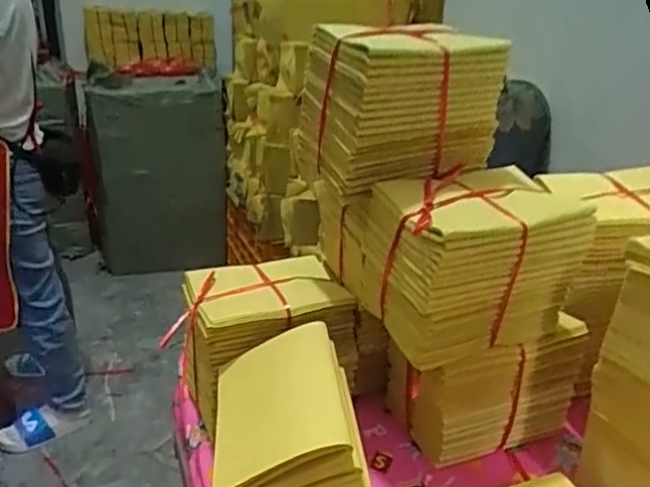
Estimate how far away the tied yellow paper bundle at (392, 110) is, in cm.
57.9
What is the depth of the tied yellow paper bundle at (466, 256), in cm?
56.1
